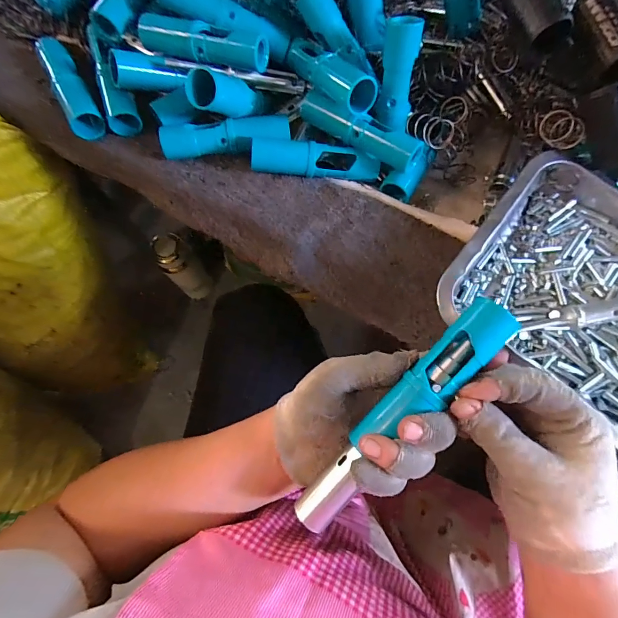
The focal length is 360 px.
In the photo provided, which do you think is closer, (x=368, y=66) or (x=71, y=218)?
(x=368, y=66)

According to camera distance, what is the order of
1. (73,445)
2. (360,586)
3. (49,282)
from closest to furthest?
(360,586) < (49,282) < (73,445)

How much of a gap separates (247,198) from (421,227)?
0.163m

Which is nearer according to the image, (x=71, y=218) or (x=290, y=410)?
(x=290, y=410)

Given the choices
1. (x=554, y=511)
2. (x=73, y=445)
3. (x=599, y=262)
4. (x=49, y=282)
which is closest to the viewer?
(x=554, y=511)

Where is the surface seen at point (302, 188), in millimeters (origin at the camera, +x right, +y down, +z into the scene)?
(-7, -115, 347)

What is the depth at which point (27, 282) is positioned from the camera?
51.3 cm

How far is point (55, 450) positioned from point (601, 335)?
32.26 inches

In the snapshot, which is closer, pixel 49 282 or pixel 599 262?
pixel 599 262

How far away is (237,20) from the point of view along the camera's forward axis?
333mm

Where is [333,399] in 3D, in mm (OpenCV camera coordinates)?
(16, 57, 229)

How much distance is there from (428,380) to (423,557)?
327mm

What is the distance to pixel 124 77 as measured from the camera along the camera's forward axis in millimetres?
329

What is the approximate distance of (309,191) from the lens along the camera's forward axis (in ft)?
1.138

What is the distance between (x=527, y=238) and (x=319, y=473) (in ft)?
0.853

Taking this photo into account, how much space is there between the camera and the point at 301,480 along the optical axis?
240 millimetres

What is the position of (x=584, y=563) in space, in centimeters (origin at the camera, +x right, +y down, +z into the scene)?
(14.3, 13.2, 18.9)

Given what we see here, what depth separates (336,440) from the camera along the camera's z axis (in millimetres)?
235

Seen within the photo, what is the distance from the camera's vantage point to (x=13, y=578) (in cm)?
20.8

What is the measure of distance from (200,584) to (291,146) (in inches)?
12.80

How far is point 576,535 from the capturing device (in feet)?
0.621

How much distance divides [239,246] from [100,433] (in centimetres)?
64.3

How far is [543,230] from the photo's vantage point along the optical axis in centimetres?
31.5
